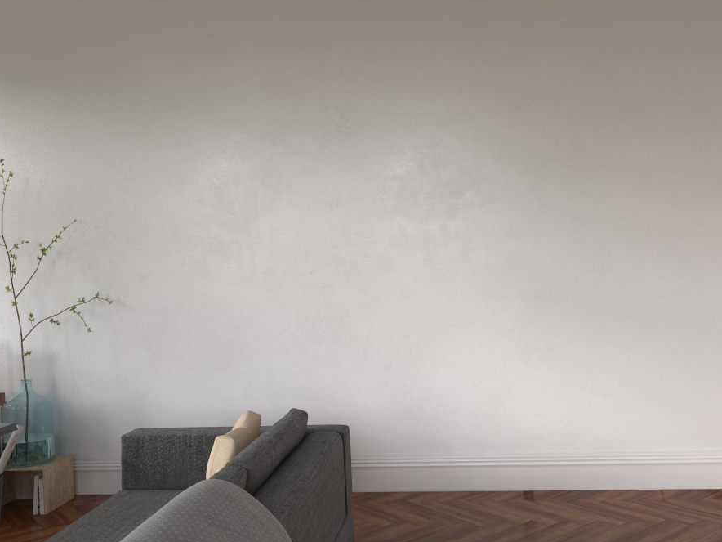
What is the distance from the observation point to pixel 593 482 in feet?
15.4

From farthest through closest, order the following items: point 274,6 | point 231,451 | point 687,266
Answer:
point 274,6, point 687,266, point 231,451

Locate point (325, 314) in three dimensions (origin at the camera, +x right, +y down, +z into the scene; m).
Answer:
(-0.24, 0.30, 4.95)

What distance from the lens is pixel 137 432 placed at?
4.01 metres

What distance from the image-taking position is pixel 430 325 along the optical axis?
4.85 meters

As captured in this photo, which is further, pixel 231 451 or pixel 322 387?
pixel 322 387

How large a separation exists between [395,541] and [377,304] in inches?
61.9

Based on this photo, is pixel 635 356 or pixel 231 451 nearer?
pixel 231 451

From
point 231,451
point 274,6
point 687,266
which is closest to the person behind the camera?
point 231,451

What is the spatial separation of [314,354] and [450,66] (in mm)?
2146

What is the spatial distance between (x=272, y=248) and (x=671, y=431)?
9.55 ft

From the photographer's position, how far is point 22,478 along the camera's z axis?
5.11 meters

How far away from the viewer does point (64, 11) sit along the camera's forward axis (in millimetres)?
5192

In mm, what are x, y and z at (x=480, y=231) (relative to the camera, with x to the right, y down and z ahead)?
(799, -262, 4810)

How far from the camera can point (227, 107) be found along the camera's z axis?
504 centimetres

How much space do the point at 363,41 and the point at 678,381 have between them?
10.1ft

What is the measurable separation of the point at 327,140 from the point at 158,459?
2.32 meters

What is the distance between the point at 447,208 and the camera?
4.84m

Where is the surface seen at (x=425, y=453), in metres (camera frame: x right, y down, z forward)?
(0.44, 1.23, 4.86)

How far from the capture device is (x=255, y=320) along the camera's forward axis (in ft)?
16.5

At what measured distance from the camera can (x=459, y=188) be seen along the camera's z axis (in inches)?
190

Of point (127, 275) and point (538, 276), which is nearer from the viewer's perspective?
point (538, 276)

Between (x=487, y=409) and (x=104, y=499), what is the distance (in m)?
2.68
